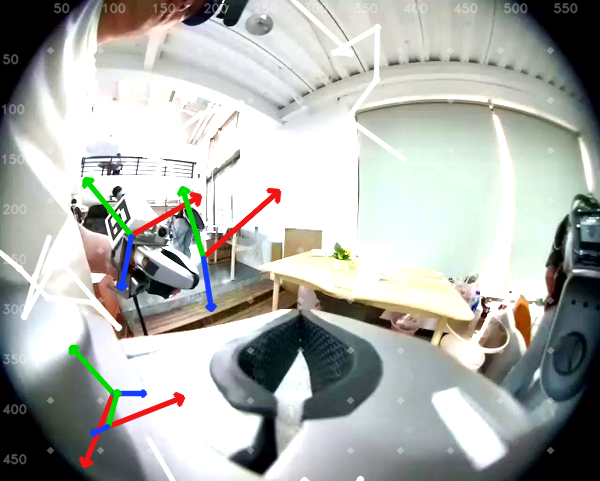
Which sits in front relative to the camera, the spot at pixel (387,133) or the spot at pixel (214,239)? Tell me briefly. Looks like the spot at pixel (387,133).
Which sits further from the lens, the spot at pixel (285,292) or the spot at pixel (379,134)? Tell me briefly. The spot at pixel (285,292), I'd say.
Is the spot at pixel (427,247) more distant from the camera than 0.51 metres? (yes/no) Yes.
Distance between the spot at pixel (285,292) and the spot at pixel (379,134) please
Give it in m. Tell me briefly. Best guess: 2.47 metres.
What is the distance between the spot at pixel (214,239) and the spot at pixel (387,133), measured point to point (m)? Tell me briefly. Approximately 3.12 metres.
